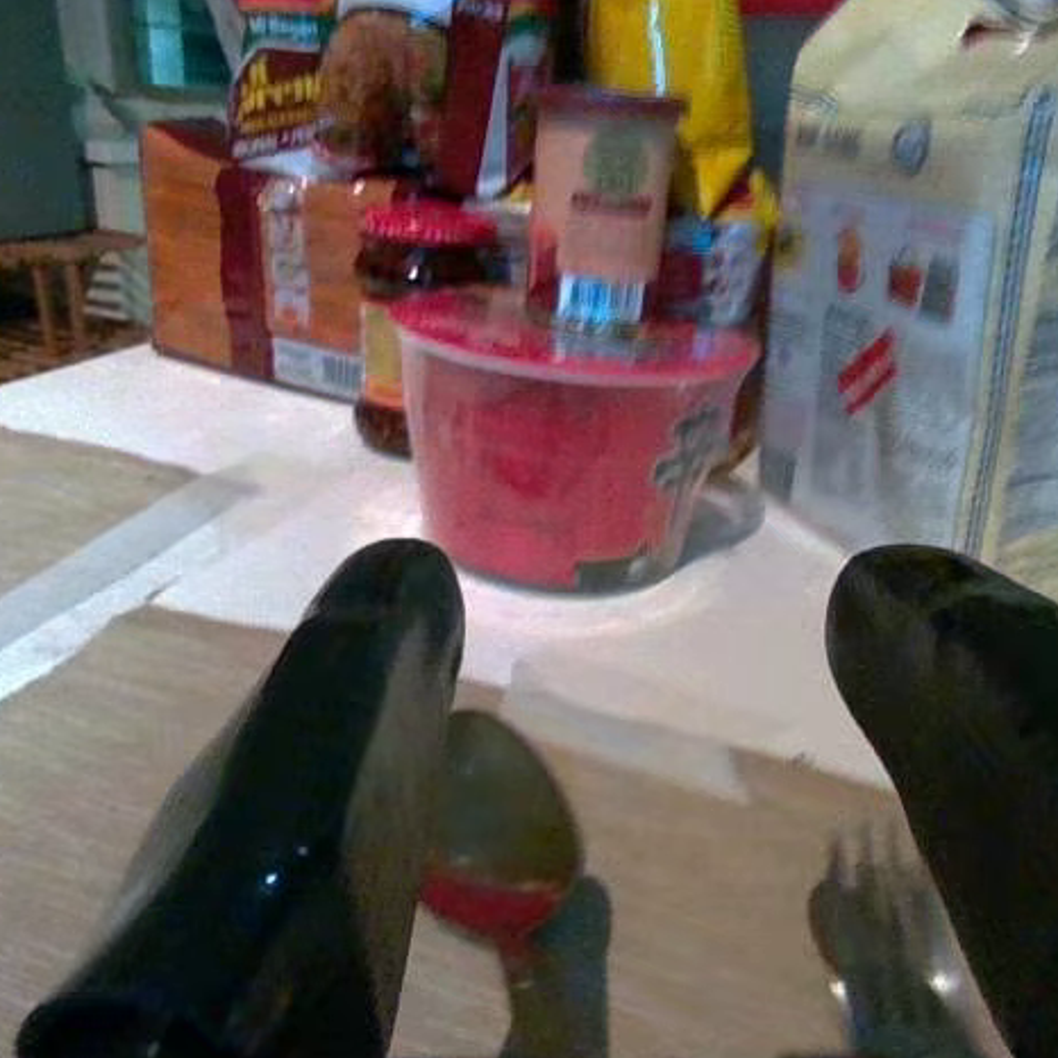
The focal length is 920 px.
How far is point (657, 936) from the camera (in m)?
0.19
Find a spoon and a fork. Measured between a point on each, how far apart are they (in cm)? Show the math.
Spoon: at (505, 861), depth ~ 19.6 cm
Fork: at (872, 904), depth ~ 20.0 cm
Difference across the image ~ 8.1 cm
Depth difference = 20.0 - 19.6 = 0.4 cm
Total distance = sqrt(difference across the image**2 + depth difference**2) = sqrt(8.1**2 + 0.4**2) = 8.1 cm
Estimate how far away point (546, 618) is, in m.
0.30
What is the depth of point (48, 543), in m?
0.31
